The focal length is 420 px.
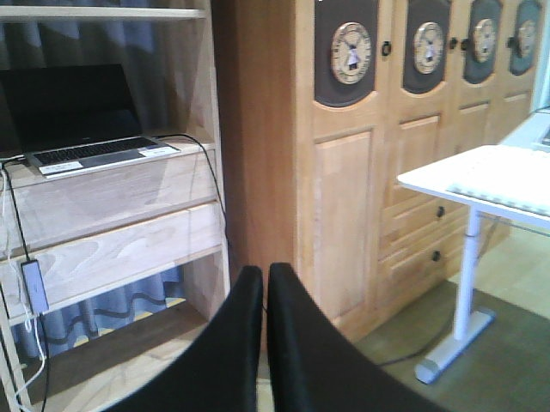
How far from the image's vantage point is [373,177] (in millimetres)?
1373

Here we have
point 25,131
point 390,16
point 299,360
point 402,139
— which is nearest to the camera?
point 299,360

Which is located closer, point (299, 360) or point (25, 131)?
point (299, 360)

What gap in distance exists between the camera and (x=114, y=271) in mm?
1094

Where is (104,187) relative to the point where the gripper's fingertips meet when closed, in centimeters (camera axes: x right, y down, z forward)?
(-39.0, -3.3, 90.6)

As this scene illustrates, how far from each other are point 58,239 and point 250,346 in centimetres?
104.0

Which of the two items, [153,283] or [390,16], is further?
[153,283]

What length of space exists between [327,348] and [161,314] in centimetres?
158.1

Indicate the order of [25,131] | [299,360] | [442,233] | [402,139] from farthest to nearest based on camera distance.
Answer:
[442,233], [402,139], [25,131], [299,360]

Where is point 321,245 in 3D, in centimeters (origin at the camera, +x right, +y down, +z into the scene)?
(16.8, 17.4, 129.1)

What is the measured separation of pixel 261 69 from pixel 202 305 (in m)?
0.861

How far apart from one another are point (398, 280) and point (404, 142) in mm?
544

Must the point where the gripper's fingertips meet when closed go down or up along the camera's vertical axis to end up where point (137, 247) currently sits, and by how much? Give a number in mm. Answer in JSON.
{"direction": "down", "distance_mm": 124}

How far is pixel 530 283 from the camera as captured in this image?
1.872 m

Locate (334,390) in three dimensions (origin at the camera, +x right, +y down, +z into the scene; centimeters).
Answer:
(1.0, 3.0, 6.3)

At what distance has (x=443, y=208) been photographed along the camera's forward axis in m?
1.735

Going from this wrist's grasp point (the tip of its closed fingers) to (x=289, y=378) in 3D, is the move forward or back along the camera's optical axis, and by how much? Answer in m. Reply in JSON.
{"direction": "back", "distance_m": 0.053}

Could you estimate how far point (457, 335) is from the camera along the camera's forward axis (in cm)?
148.5

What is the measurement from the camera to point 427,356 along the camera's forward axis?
1418 mm

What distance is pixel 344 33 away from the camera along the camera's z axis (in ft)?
3.688

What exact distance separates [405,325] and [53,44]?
1514 millimetres

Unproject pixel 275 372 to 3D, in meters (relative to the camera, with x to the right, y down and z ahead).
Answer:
(0.002, 0.040, 0.093)

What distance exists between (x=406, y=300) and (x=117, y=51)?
139.3cm

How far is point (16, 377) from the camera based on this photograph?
1.007 meters

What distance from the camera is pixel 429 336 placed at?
1.552m

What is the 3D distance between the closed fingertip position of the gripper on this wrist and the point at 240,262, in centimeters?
140.8

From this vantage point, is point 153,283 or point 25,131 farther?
point 153,283
